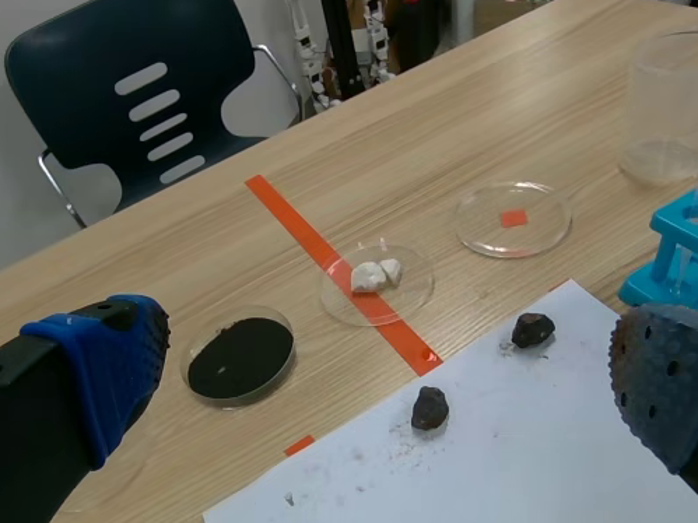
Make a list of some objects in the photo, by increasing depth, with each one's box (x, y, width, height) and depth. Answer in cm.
black rock: [411, 386, 38, 45]; 33.1 cm
black rock: [512, 313, 43, 35]; 35.4 cm
clear petri dish: [60, 406, 92, 107]; 37.0 cm
orange tape strip: [246, 176, 196, 200]; 39.5 cm
petri dish with black powder: [180, 306, 115, 101]; 41.1 cm
clear petri dish: [320, 239, 115, 87]; 42.2 cm
white rock: [351, 262, 36, 32]; 42.4 cm
white rock: [379, 259, 24, 29]; 42.7 cm
orange tape strip: [499, 208, 30, 21]; 45.3 cm
clear petri dish: [455, 182, 117, 75]; 45.6 cm

